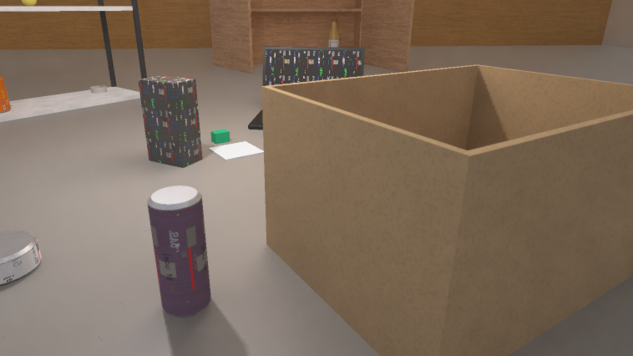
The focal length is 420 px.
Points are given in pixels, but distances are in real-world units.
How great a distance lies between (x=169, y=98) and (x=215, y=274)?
432mm

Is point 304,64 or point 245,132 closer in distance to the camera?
point 245,132

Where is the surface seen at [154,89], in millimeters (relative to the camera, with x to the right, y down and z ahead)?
(-322, -174, 823)

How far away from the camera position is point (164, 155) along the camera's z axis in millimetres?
871

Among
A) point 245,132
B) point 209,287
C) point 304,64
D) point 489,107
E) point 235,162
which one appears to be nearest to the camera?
point 209,287

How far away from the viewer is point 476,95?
2.358ft

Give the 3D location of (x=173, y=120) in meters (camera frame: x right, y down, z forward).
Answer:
(-0.285, -0.114, 0.828)

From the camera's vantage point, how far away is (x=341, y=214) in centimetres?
41.6

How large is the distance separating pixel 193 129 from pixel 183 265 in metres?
0.498

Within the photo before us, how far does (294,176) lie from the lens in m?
0.484

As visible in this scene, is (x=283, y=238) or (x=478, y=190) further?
(x=283, y=238)

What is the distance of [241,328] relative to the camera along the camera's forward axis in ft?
1.433

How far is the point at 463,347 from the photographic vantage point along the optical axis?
35.9 cm

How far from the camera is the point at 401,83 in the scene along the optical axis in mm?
623

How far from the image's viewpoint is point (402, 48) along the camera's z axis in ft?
7.003

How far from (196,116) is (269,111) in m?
0.415

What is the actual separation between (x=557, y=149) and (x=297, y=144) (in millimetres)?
243
